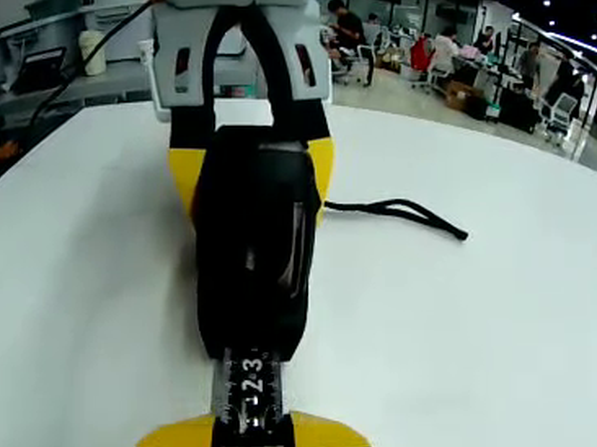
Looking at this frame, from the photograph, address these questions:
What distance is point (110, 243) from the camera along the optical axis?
7.68 inches

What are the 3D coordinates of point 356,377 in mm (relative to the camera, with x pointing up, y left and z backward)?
(-68, -27, -143)

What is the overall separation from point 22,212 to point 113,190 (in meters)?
0.081

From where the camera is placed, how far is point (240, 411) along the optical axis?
0.112 meters

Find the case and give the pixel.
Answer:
(248, 232)

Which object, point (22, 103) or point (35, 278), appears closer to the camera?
point (35, 278)

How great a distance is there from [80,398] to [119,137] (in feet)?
1.000

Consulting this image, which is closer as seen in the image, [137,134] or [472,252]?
[472,252]

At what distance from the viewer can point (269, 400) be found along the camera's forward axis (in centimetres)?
11.7

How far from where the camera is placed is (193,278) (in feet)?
0.595

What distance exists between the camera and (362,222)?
246 mm

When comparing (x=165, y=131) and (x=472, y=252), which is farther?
(x=165, y=131)

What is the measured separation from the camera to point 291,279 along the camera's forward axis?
0.123 metres

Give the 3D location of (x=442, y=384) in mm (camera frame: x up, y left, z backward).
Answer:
(-75, -72, -144)

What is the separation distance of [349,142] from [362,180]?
0.089 meters

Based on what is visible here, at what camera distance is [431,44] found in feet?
14.478

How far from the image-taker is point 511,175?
1.282 ft

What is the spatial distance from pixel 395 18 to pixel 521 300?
6215 millimetres
